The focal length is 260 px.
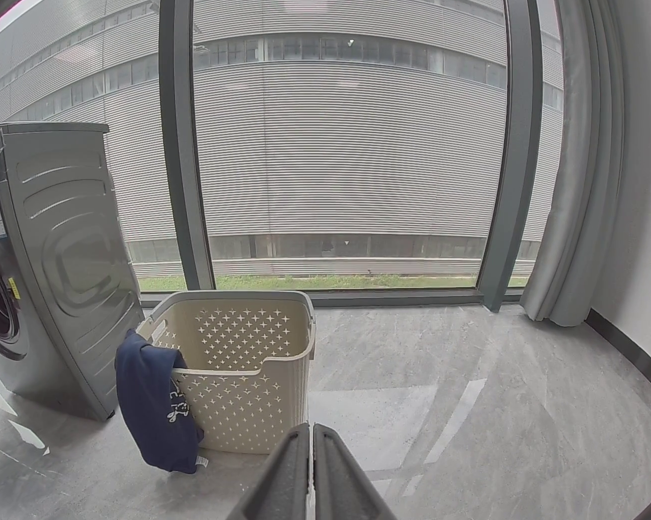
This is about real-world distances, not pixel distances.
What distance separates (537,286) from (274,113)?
1.46 metres

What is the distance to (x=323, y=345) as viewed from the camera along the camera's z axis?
0.98 meters

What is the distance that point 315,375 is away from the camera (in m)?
0.81

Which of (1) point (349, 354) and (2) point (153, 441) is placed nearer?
(2) point (153, 441)

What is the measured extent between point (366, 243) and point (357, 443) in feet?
2.88

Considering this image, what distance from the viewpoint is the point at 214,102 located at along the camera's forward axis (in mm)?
957

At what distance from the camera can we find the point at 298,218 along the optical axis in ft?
3.86

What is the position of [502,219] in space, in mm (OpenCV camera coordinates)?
(882, -216, 1173)

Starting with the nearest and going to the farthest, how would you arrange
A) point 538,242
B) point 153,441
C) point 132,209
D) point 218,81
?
1. point 153,441
2. point 218,81
3. point 132,209
4. point 538,242

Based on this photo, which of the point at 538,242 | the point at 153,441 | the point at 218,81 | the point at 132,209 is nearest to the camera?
the point at 153,441

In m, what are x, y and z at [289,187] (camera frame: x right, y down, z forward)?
(-0.156, -0.322, 1.124)

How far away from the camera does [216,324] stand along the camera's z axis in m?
0.66

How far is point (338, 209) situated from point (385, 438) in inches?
36.24

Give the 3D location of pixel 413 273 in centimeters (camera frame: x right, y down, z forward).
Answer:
(45.8, 6.7, 133.5)

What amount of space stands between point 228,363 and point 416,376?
24.53 inches

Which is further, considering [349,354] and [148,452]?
[349,354]

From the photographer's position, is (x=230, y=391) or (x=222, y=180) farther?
(x=222, y=180)

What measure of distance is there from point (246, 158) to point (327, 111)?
1.290 feet

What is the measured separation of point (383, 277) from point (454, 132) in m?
0.78

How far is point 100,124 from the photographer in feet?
1.86

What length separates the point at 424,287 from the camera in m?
1.37

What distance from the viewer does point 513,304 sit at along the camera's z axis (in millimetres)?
1318

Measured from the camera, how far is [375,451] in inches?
22.12
